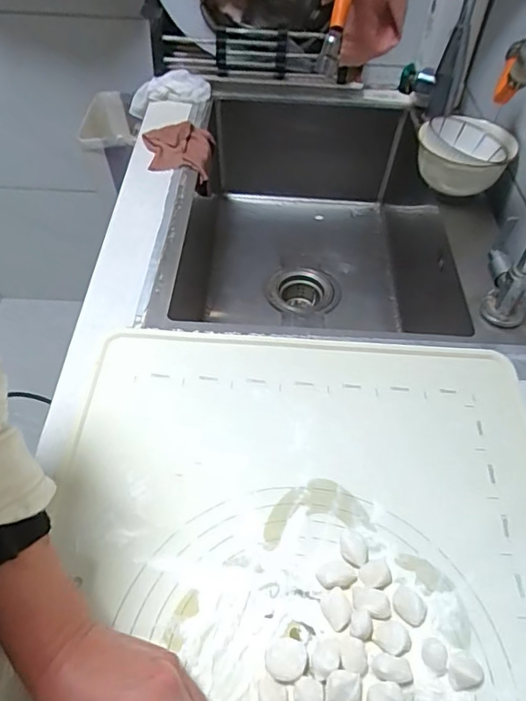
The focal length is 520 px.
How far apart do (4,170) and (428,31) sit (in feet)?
3.244

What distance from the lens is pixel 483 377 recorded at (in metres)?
0.548

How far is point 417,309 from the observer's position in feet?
3.021

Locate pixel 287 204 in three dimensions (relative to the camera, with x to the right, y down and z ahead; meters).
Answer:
(0.050, -0.291, 1.053)

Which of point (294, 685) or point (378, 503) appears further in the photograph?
point (378, 503)

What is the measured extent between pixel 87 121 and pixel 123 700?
1.117 metres

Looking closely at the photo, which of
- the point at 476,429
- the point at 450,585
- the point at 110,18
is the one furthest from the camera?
the point at 110,18

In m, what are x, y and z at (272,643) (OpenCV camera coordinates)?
(0.007, 0.216, 0.375)

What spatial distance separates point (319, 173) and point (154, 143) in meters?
0.428

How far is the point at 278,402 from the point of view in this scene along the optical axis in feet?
1.732

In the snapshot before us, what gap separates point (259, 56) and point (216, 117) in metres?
0.138

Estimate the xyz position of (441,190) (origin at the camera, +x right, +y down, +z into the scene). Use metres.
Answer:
(0.260, -0.233, 0.770)

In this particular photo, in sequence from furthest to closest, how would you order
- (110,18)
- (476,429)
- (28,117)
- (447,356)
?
(28,117) > (110,18) > (447,356) > (476,429)

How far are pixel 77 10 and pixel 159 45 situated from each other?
22.0 centimetres

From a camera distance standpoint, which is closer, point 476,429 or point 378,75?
point 476,429

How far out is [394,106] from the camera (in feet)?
3.081

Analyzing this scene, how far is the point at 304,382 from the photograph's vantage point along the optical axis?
0.541 meters

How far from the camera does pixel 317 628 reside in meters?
0.388

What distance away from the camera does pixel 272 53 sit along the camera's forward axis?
0.913 metres

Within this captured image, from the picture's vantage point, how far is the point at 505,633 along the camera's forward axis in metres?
0.389

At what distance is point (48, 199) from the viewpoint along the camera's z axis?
1.316m

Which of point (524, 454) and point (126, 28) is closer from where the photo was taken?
point (524, 454)

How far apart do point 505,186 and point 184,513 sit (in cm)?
62.7
